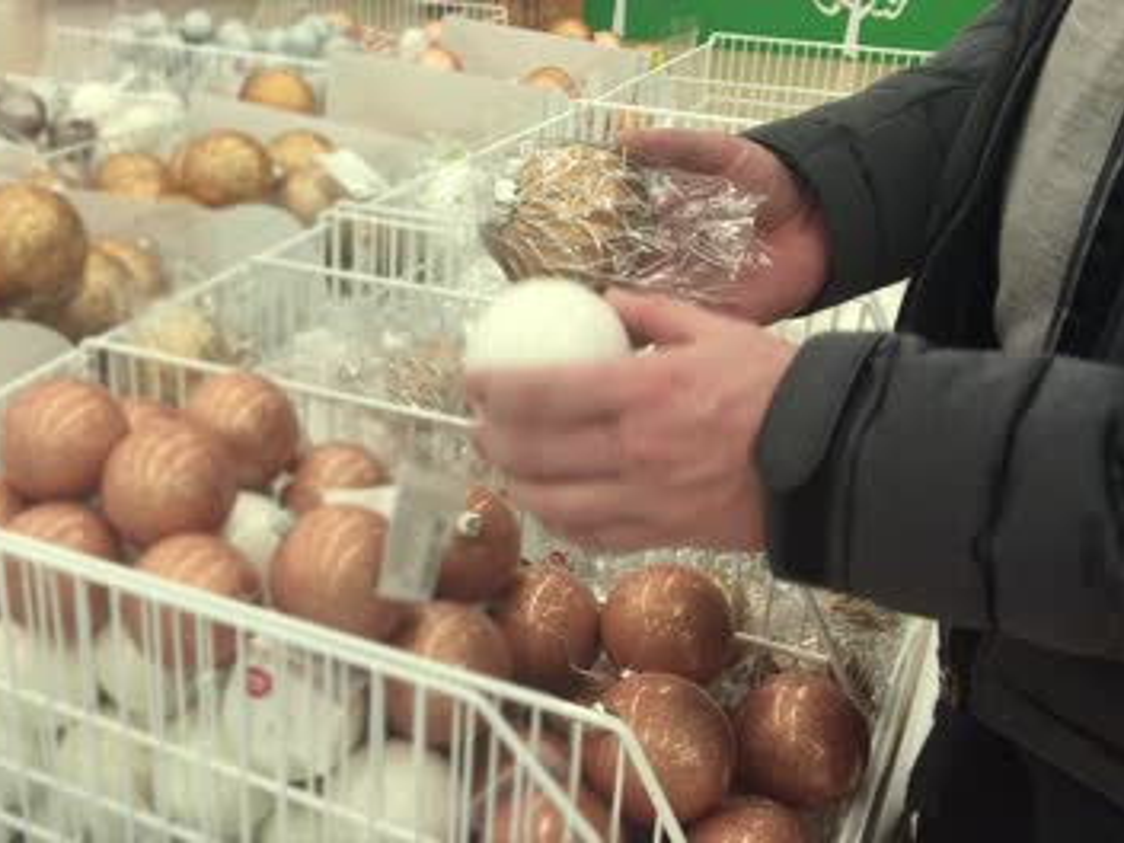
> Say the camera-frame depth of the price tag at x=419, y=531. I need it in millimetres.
1132 mm
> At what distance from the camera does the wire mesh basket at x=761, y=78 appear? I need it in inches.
106.8 in
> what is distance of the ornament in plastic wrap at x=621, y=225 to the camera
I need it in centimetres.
125.3 cm
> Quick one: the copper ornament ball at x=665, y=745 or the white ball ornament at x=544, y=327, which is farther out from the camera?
The copper ornament ball
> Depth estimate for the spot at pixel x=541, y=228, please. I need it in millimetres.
1252 mm
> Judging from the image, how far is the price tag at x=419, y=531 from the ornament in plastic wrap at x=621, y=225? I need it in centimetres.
23.4 cm
